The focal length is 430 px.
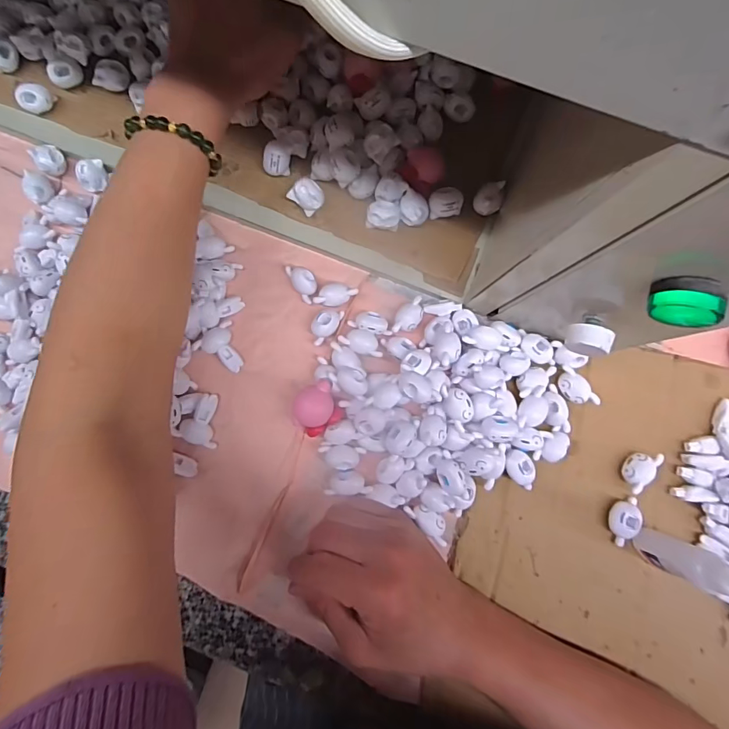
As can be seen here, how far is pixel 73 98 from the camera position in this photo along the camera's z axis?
32.1cm

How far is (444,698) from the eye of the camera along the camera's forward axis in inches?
12.91

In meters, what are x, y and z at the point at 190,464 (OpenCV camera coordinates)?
(-0.127, 0.071, 0.307)

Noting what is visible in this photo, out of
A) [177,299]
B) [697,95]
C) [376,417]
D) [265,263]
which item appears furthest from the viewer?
[265,263]

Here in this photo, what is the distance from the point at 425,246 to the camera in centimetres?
33.6

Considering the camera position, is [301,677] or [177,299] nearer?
[177,299]

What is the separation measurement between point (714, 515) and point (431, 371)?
0.746ft

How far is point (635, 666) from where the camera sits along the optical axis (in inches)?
13.15

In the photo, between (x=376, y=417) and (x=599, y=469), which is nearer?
(x=376, y=417)

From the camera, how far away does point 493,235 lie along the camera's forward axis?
0.332 meters

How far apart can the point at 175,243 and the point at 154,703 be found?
205 mm

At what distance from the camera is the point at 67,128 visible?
320 millimetres

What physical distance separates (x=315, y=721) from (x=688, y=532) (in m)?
0.332

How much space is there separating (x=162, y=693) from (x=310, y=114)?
1.173ft

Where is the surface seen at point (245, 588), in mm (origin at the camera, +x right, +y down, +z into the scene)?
(-85, 154, 308)

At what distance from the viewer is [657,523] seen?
34.4cm

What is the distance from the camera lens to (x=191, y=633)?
1.002ft

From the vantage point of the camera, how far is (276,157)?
0.309m

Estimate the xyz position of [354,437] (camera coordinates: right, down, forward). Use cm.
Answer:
(-0.9, 5.1, 31.4)

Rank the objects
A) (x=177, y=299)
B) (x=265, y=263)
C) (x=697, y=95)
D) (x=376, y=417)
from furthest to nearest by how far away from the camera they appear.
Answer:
(x=265, y=263), (x=376, y=417), (x=177, y=299), (x=697, y=95)

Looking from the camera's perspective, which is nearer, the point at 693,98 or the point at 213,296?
the point at 693,98

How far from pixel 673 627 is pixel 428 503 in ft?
0.634

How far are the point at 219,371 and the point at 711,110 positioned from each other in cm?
29.5
